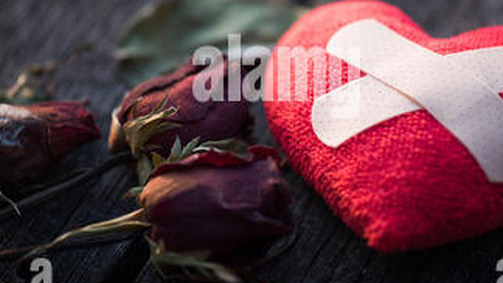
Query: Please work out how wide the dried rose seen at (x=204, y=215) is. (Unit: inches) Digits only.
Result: 1.4
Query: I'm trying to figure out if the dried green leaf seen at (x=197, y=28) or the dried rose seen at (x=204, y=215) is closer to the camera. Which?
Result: dried rose
